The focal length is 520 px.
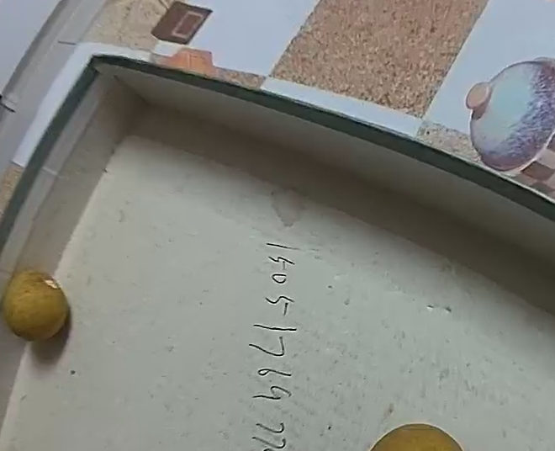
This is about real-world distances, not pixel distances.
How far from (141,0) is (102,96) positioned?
0.075 m

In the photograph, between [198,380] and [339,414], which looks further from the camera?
[198,380]

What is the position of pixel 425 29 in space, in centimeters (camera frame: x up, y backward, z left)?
(7.0, -16.7, -4.7)

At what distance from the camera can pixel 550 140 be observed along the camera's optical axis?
0.136 meters

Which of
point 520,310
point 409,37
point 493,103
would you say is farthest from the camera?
point 409,37

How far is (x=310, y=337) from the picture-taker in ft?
0.466

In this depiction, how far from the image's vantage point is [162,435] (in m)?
0.154

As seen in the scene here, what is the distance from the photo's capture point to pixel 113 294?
0.591 ft

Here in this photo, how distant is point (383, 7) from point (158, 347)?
0.463ft

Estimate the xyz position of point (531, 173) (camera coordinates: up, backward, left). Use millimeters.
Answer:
(17, -135, -71)

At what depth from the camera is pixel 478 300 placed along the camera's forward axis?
0.126 metres

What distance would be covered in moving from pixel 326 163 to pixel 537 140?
63mm

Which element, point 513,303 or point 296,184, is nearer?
point 513,303

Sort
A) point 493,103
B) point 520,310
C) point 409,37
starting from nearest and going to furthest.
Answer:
point 520,310
point 493,103
point 409,37

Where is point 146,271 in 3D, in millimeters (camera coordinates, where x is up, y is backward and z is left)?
(-14, -176, 46)

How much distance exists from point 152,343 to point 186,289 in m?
0.021

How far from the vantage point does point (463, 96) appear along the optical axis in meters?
0.152

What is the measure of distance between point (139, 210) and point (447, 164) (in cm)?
11.6

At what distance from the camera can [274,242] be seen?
6.17 inches

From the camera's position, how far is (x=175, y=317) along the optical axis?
0.539 ft

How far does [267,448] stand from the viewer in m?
0.137

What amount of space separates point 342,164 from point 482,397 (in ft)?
0.246
